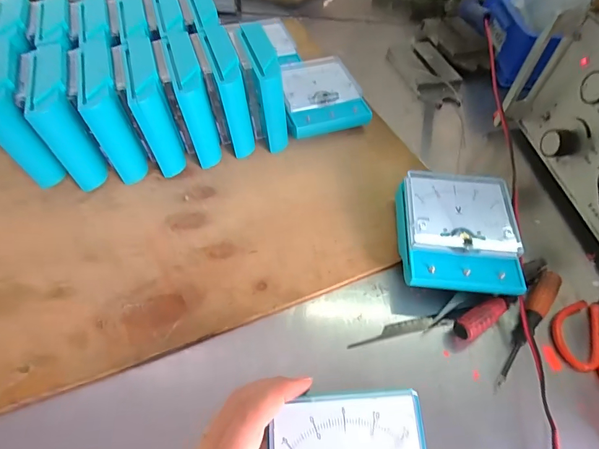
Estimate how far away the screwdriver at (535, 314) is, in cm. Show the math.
Edge pixels: (554, 271), (496, 387)
Real size across the line of sight ≈ 11.2 cm
Size in pixels = √((554 - 496)² + (387 - 271)²) = 130 px
Focal length ≈ 370 px
Distance from the camera = focal length × real size / size in pixels = 370 × 11.2 / 130 = 31.9 cm
